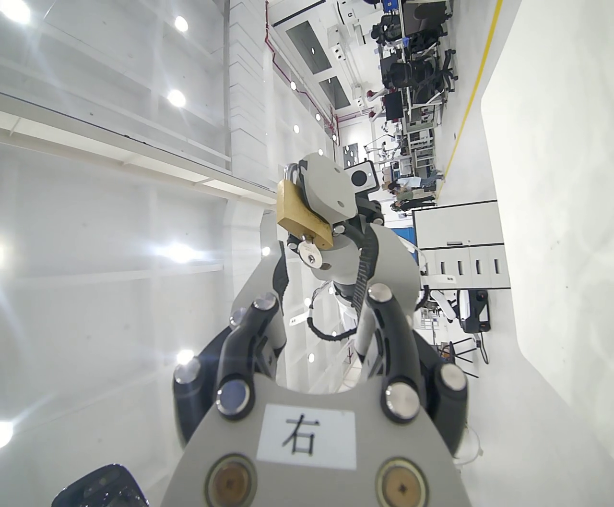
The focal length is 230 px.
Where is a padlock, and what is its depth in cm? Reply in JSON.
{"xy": [300, 216], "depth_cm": 14.5}
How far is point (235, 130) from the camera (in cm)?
404.2
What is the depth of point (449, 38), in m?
3.26
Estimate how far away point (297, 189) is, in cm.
15.3
